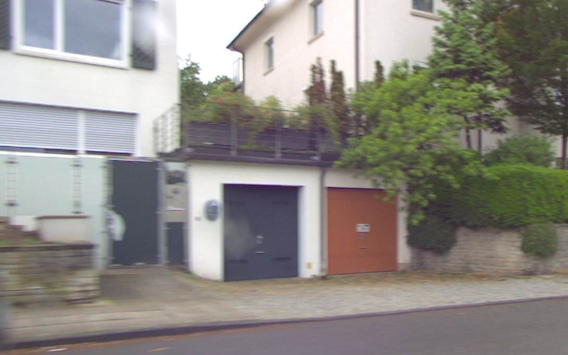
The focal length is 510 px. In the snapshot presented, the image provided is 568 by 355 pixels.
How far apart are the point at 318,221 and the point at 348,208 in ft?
3.76

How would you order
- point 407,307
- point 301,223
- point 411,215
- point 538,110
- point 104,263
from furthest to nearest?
point 538,110 > point 301,223 > point 411,215 > point 104,263 > point 407,307

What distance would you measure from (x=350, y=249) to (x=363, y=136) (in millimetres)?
3007

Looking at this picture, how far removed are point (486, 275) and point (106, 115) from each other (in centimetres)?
989

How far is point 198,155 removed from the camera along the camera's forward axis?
37.6ft

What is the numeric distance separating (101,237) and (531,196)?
9520mm

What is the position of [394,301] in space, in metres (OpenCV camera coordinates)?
(1.72, 1.85, 7.81)

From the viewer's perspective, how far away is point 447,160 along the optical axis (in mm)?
13001

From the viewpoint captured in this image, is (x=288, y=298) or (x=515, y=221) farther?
(x=515, y=221)

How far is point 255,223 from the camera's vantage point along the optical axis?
40.5 ft

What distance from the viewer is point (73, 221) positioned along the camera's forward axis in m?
8.17

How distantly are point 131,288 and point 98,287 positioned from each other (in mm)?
498

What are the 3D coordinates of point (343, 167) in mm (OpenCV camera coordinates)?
(1535, -253, 13192)

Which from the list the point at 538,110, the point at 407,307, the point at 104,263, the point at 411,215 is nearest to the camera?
the point at 407,307

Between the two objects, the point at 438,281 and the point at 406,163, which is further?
the point at 406,163

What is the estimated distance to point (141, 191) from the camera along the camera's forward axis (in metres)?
10.8

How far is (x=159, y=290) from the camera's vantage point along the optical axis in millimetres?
8169

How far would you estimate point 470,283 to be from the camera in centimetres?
977

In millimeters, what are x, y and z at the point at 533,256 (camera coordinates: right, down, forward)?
(5870, 1782, 11744)

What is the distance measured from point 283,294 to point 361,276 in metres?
3.82

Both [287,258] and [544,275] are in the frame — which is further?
[287,258]

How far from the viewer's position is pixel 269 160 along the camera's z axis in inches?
483

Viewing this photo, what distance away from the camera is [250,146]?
469 inches
